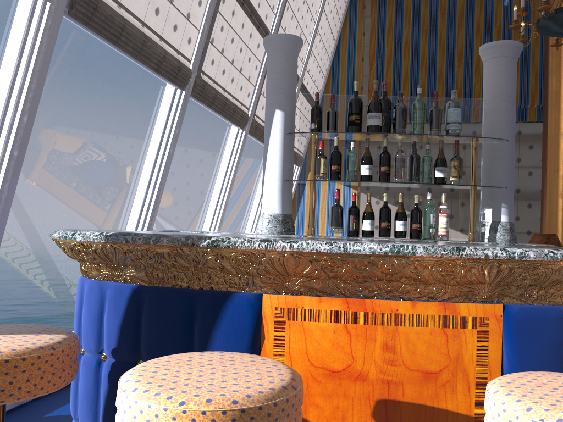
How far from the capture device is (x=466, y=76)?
7586 millimetres

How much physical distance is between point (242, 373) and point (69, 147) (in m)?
24.6

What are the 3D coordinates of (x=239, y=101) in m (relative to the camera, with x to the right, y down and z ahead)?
(-0.53, -1.17, 4.96)

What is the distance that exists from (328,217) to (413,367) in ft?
4.73

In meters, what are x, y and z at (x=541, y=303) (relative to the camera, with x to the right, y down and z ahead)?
(0.73, 0.25, 1.42)

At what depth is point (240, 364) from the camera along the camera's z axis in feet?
3.59

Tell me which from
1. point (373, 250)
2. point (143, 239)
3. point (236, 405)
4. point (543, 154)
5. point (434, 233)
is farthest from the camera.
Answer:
point (543, 154)

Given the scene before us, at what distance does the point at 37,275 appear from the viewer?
72.7 feet

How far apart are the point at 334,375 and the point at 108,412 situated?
0.74 m

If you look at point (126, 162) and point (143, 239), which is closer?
point (143, 239)

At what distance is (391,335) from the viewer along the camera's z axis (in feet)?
4.62

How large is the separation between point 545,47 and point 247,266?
6.07 meters

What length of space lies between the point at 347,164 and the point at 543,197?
14.1 feet

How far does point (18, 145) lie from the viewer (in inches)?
94.5

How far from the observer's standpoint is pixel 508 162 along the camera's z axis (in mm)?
2716

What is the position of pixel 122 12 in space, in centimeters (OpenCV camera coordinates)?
(-100, -121, 289)

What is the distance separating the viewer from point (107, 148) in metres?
24.2

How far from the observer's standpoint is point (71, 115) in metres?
23.1

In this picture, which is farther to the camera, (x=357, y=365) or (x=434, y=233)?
(x=434, y=233)

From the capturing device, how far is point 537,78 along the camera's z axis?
7355 millimetres

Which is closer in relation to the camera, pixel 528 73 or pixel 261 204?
pixel 261 204

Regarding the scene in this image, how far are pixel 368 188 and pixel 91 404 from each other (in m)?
1.78

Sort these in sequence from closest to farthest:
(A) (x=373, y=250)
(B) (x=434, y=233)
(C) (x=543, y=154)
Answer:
(A) (x=373, y=250) → (B) (x=434, y=233) → (C) (x=543, y=154)
